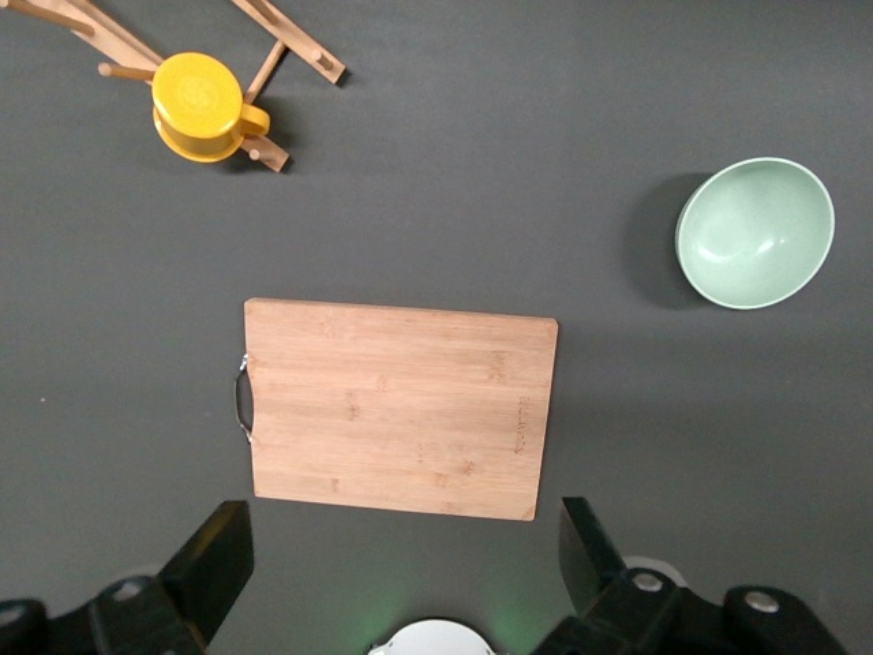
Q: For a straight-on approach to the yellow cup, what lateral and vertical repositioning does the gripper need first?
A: Left 0.184 meters, up 0.223 meters
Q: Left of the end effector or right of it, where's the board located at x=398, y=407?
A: Left
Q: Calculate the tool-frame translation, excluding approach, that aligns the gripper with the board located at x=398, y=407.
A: Left 0.036 meters, down 0.055 meters
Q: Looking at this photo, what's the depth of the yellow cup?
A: 0.422 meters
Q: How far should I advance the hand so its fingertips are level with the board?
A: 0.412 meters
